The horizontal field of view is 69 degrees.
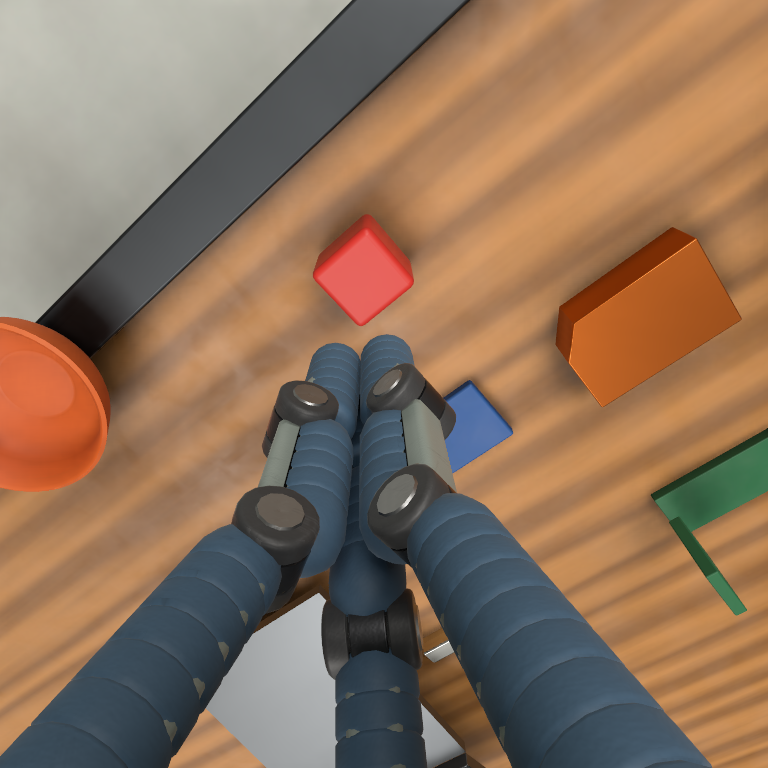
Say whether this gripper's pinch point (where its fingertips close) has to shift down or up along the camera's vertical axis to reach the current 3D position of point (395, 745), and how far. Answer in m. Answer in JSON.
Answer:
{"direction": "down", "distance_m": 0.059}

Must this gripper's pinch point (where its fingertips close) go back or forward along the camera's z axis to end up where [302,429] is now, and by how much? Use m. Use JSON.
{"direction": "back", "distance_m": 0.040}

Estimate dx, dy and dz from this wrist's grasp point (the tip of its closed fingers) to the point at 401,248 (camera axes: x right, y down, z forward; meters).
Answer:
(0.016, -0.079, 0.156)

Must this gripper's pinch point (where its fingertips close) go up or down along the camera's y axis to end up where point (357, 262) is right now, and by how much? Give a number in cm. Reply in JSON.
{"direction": "up", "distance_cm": 6.3}

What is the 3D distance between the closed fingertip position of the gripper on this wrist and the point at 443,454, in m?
0.06

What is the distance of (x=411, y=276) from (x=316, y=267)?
50mm

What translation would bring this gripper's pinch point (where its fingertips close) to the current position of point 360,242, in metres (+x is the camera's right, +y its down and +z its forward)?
(-0.006, -0.072, 0.115)

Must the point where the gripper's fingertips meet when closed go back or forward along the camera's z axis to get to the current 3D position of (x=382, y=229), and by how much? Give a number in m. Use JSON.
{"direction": "forward", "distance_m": 0.144}

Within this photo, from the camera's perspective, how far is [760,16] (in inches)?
10.75

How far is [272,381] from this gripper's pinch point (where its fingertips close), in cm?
20.6

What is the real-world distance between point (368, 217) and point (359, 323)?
2.26 inches

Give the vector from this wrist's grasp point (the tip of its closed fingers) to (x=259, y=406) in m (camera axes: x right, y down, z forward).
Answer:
(-0.076, 0.013, 0.204)

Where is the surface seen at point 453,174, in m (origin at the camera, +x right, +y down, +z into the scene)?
(0.038, -0.114, 0.305)

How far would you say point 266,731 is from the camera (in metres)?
0.48

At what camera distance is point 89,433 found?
346 millimetres

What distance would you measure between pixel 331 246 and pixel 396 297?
4.8cm

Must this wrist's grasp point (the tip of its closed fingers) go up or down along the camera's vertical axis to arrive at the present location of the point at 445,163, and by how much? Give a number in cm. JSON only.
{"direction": "up", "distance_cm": 12.0}

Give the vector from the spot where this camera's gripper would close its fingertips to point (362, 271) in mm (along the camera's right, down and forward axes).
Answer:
(-5, -59, 121)

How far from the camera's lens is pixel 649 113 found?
0.959ft

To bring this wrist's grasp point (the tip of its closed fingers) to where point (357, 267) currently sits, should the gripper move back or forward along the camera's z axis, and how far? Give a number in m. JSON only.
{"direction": "forward", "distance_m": 0.120}
